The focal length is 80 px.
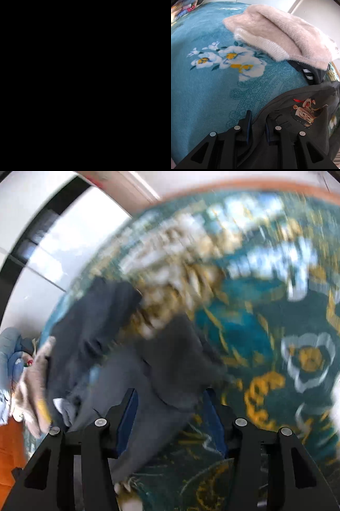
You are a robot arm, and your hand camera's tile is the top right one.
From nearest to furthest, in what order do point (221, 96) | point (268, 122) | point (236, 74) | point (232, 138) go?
point (232, 138) < point (268, 122) < point (221, 96) < point (236, 74)

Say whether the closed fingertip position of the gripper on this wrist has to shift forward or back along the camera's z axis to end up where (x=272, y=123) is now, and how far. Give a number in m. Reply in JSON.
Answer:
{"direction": "back", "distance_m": 0.044}

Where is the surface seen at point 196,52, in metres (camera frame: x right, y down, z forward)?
(-0.144, -0.083, 0.148)

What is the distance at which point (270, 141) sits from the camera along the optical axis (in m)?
0.058

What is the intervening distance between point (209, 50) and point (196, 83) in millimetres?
91

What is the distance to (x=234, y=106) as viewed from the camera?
125mm

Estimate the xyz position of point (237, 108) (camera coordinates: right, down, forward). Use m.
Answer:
(-0.030, 0.039, 0.125)

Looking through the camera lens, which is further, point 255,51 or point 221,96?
point 255,51

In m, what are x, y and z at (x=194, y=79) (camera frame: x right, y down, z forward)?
(-0.120, -0.013, 0.123)

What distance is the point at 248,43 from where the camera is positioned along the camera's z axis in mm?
192

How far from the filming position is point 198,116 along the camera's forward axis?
0.322ft

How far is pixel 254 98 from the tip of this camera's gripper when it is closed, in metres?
0.026

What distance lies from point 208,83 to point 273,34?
7.76 inches

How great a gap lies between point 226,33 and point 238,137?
26.6 cm

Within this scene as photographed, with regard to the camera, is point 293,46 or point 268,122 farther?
point 293,46

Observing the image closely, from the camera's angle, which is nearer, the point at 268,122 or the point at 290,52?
the point at 268,122

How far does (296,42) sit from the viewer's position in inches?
5.94

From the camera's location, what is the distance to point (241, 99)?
134mm

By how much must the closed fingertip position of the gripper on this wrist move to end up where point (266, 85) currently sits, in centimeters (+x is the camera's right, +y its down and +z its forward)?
(2.2, -4.4, 3.4)

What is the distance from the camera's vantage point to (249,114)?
0.340ft

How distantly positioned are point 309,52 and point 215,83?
0.203m

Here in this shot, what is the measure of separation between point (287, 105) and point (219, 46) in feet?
0.692

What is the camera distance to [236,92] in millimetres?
137

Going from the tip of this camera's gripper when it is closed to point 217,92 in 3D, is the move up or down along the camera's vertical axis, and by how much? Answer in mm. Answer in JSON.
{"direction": "up", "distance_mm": 32}

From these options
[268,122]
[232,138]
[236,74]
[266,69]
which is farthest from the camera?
[266,69]

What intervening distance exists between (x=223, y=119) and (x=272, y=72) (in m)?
0.140

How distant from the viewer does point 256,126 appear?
0.309 ft
